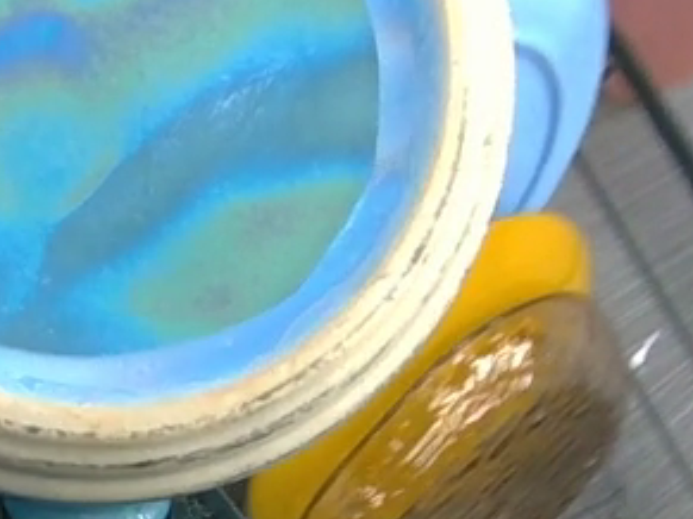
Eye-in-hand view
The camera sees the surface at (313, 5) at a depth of 0.10 m.
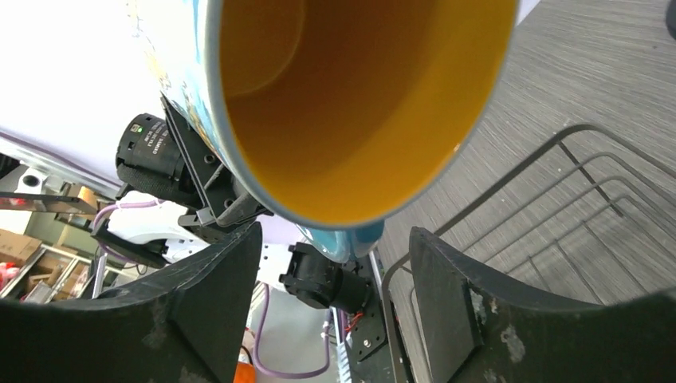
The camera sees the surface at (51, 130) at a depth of 0.68 m.
